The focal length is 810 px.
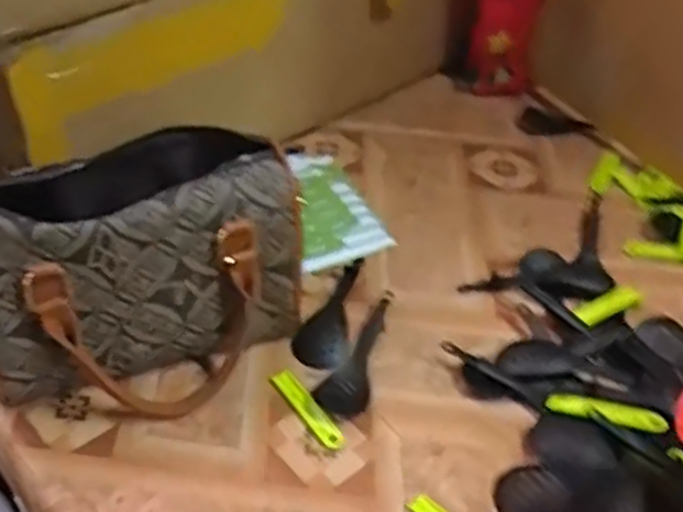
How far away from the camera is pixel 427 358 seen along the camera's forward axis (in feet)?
2.043

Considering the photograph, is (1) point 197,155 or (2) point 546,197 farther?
(2) point 546,197

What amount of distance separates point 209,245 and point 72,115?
22.2 centimetres

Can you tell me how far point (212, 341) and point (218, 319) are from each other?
0.020 meters

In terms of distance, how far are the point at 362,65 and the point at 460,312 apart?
325mm

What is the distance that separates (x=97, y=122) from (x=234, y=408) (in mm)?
289

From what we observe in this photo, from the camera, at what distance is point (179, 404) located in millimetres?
581

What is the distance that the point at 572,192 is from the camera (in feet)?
2.620

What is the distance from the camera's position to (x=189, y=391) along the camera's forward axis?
59.3cm

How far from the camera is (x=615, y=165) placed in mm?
834

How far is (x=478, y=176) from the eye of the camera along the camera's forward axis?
2.670ft

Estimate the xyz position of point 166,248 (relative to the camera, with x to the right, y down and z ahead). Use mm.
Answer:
(-114, -5, 524)

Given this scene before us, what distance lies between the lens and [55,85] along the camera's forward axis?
630 millimetres

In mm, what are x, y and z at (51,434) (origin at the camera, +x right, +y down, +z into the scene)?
(-205, 126, 564)

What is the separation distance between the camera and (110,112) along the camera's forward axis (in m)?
0.697

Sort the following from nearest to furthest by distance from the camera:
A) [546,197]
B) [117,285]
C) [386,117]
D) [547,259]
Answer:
[117,285] → [547,259] → [546,197] → [386,117]

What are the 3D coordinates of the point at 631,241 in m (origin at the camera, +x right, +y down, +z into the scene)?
(0.257, -0.013, 0.735)

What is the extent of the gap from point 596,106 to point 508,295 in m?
0.358

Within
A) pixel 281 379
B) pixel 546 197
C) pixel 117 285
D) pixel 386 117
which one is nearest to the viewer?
pixel 117 285

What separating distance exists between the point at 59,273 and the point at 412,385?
26.5cm

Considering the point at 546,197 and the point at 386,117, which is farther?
the point at 386,117

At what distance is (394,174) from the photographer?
804 millimetres

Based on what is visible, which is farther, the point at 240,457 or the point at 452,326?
the point at 452,326
